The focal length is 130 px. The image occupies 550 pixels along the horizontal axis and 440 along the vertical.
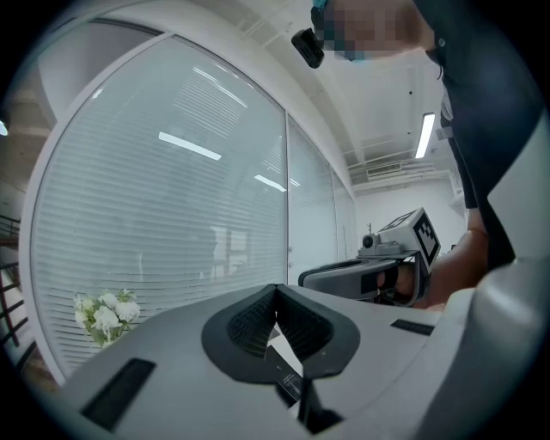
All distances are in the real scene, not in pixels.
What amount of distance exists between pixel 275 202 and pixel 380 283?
68.2 cm

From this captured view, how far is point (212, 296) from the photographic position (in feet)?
1.414

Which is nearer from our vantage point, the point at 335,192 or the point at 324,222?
the point at 324,222

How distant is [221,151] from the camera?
1.672 ft

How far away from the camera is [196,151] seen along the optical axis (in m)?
0.427

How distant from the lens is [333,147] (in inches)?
84.48

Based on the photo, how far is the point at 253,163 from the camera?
0.647 m

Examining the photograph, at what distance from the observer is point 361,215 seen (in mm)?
3125

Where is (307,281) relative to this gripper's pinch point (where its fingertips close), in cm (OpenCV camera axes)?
(2.3, 0.3, 0.5)

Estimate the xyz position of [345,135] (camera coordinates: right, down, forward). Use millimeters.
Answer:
(1499, -1852, 2252)

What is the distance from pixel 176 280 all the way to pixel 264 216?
0.476 meters

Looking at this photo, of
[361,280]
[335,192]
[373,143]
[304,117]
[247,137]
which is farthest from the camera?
[373,143]

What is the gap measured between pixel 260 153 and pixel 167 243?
642mm

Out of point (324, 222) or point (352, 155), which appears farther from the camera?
point (352, 155)

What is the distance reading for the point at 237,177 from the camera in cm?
57.1

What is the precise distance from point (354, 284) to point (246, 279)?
536 millimetres

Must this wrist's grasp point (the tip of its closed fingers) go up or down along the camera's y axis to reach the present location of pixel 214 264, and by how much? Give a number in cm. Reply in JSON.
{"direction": "down", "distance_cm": 10.6}

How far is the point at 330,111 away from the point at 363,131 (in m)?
0.852

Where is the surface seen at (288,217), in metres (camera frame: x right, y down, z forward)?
(0.087, -0.028, 0.804)

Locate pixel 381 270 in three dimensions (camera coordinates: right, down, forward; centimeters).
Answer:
(9.9, 4.4, 9.6)

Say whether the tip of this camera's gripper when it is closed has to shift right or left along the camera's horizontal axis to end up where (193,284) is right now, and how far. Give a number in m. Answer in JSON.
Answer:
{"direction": "left", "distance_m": 0.290}

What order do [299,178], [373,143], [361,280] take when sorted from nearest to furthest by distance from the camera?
[361,280] < [299,178] < [373,143]

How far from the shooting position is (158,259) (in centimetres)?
31.5

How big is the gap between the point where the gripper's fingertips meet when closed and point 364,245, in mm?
135

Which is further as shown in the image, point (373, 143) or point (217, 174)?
point (373, 143)

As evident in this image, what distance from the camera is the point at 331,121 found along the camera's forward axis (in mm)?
2008

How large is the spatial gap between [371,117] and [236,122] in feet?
8.820
